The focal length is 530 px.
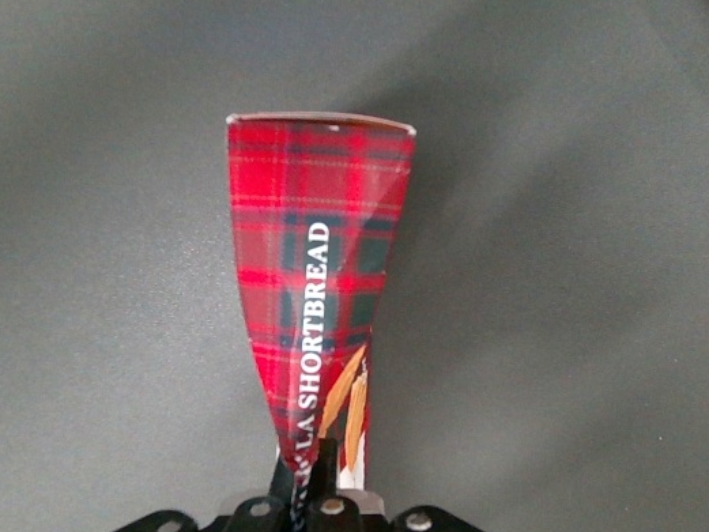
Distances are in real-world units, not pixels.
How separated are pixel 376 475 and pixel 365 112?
159 mm

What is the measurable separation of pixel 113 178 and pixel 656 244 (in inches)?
9.08

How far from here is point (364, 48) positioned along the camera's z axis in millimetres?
214

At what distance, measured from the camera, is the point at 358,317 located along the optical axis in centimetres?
12.1

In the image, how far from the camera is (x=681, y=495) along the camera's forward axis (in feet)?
0.80

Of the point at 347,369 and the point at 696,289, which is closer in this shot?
the point at 347,369

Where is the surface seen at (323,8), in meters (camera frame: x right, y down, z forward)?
(-0.012, -0.101, 0.212)

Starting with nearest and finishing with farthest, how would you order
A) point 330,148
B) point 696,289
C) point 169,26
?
point 330,148 < point 169,26 < point 696,289

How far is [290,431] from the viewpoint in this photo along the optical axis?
0.392 feet

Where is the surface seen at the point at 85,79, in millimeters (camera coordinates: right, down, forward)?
(-108, -75, 212)

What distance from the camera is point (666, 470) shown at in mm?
242

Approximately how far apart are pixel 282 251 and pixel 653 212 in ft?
0.59

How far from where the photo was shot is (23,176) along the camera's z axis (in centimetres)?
21.6

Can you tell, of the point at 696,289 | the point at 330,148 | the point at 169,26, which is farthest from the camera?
the point at 696,289

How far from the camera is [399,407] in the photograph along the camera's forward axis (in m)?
0.23

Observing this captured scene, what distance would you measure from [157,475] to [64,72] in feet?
0.58

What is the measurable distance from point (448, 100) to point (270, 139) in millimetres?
123

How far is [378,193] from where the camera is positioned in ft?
0.39

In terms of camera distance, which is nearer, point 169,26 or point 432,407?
point 169,26

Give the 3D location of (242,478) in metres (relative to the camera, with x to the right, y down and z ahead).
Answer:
(-0.051, 0.098, 0.236)

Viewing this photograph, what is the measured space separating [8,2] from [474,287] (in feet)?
0.72

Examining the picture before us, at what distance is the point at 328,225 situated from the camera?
115 mm

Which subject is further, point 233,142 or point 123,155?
point 123,155
